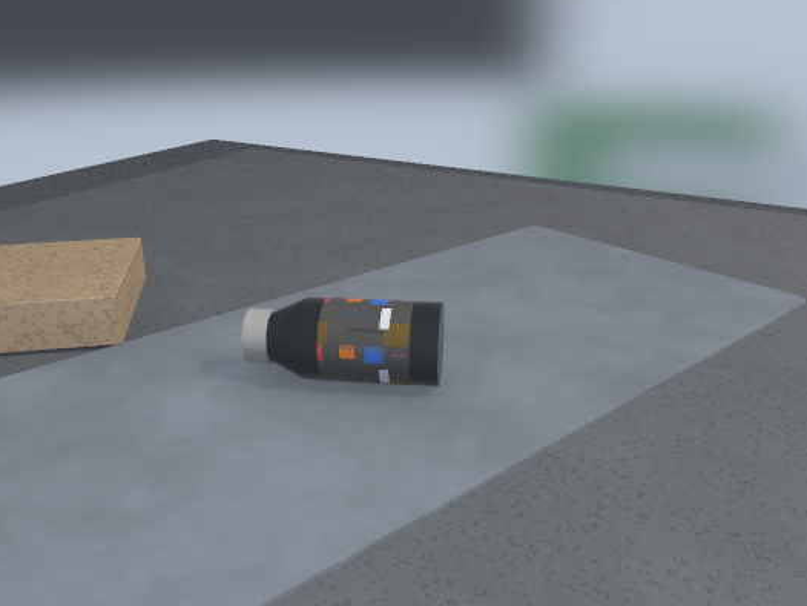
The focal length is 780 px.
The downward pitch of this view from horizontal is 22°.
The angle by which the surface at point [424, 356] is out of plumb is 7°.
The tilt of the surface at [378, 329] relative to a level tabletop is 49°.
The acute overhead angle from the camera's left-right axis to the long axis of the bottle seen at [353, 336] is 7°.
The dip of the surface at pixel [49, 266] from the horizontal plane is 0°.
